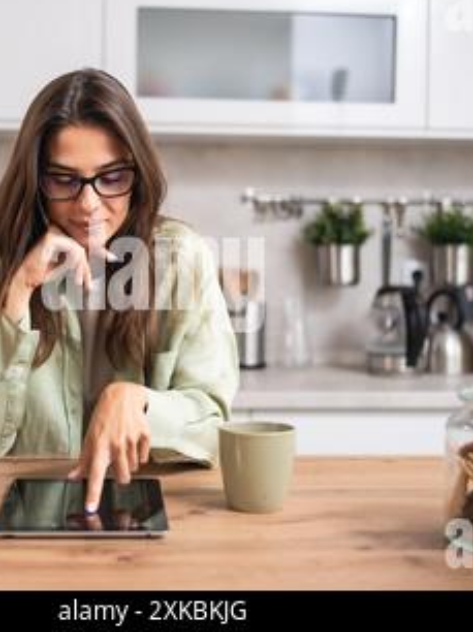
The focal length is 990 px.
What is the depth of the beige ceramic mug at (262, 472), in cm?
106.2
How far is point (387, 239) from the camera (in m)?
2.982
